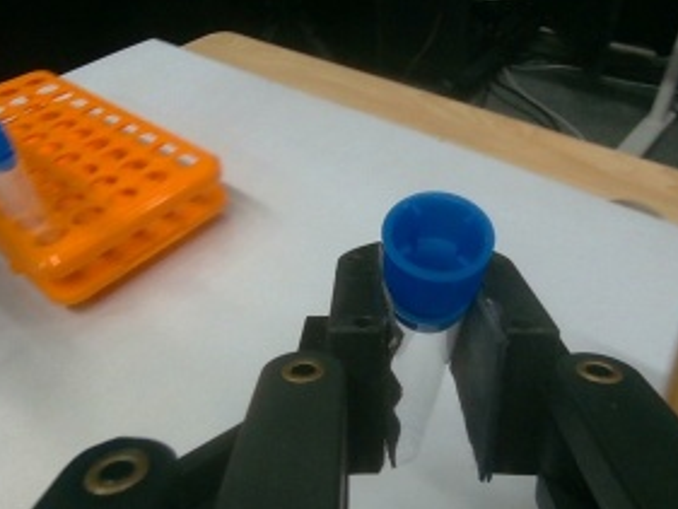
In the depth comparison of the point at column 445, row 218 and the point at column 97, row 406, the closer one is the point at column 445, row 218.
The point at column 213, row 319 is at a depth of 0.302 meters.
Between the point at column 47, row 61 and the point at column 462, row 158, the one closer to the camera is the point at column 462, row 158.
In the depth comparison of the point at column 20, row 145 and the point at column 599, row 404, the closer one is the point at column 599, row 404.
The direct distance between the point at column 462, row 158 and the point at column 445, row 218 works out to 0.334 meters.
